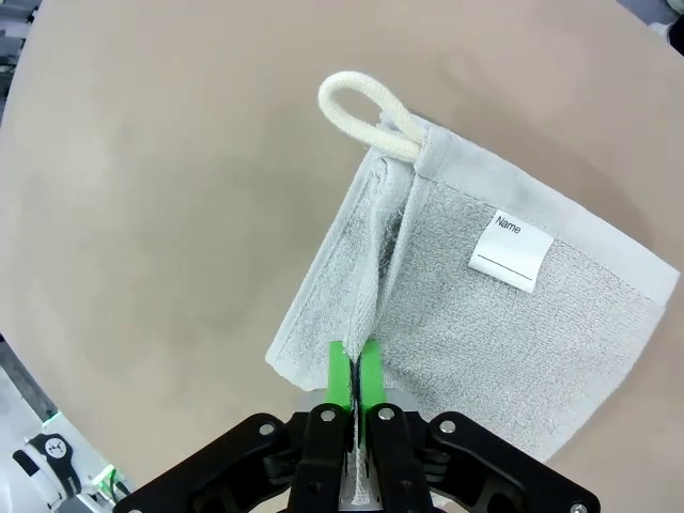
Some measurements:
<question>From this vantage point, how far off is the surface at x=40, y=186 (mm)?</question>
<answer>Approximately 292 millimeters.</answer>
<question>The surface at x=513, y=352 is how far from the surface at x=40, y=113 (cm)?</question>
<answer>Approximately 44.1 centimeters.</answer>
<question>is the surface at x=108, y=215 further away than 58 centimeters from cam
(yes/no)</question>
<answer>No.</answer>
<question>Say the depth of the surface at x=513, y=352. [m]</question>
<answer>Approximately 0.189 meters.</answer>
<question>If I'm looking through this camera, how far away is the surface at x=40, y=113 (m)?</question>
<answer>Approximately 0.276 meters.</answer>
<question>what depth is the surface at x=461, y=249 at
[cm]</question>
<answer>Approximately 18.7 centimeters.</answer>
